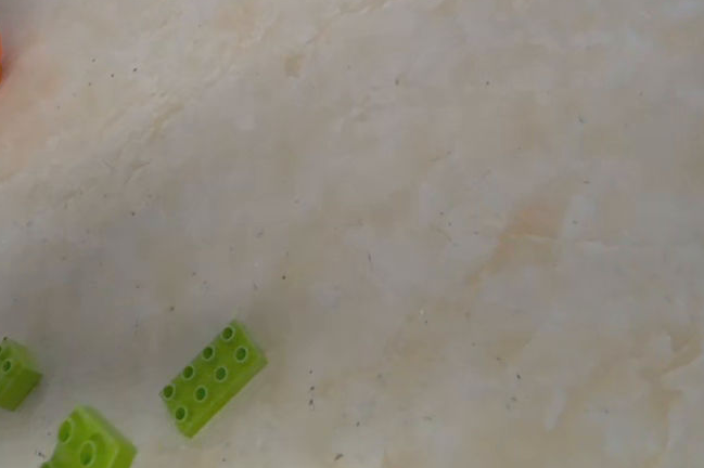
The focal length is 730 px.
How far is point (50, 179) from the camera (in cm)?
56.5
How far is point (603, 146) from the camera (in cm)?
38.8
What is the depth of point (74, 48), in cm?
62.0
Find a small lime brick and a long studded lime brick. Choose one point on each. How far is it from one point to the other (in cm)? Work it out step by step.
Small lime brick: at (10, 374), depth ≈ 48.3 cm
Long studded lime brick: at (227, 365), depth ≈ 41.8 cm
Gap across the image ≈ 15.0 cm
Depth gap = 48.3 - 41.8 = 6.5 cm
Total distance = √(gap across the image² + depth gap²) = √(15.0² + 6.5²) = 16.3 cm
